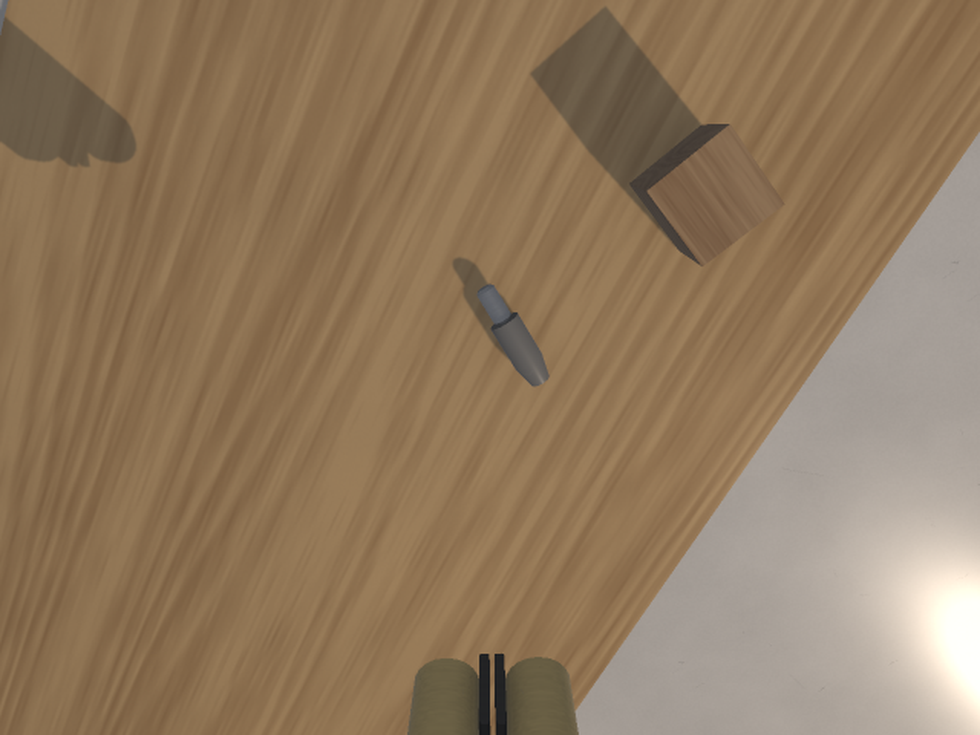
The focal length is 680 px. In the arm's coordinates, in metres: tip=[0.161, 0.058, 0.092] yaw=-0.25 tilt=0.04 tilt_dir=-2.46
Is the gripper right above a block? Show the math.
Block: pixel (706, 192)
Going straight down, the gripper lands at: (495, 470)
Offset right in the image: about 0.050 m
Offset up in the image: about 0.086 m
Image right, in the arm's axes = (cos(yaw), sin(yaw)) = (cos(-0.25), sin(-0.25)) = (0.969, -0.247)
Image up, in the arm's axes = (-sin(yaw), cos(yaw)) = (0.247, 0.969)
Move = offset right * image right + offset up * image up = 0.050 * (0.969, -0.247) + 0.086 * (0.247, 0.969) = (0.070, 0.071) m
Target = tip + move = (0.161, 0.058) + (0.070, 0.071) = (0.231, 0.129) m
Distance to move = sqrt(0.070^2 + 0.071^2) = 0.100 m
Lined up (within 0.02 m)? 0.100 >= 0.02, so no
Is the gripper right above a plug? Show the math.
Plug: pixel (513, 337)
Going straight down, the gripper lands at: (495, 470)
Offset right in the image: about 0.006 m
Offset up in the image: about 0.046 m
Image right, in the arm's axes = (cos(yaw), sin(yaw)) = (cos(-0.25), sin(-0.25)) = (0.969, -0.247)
Image up, in the arm's axes = (-sin(yaw), cos(yaw)) = (0.247, 0.969)
Move = offset right * image right + offset up * image up = 0.006 * (0.969, -0.247) + 0.046 * (0.247, 0.969) = (0.017, 0.043) m
Target = tip + move = (0.161, 0.058) + (0.017, 0.043) = (0.178, 0.101) m
Distance to move = sqrt(0.017^2 + 0.043^2) = 0.046 m
Lined up (within 0.02 m)? 0.046 >= 0.02, so no
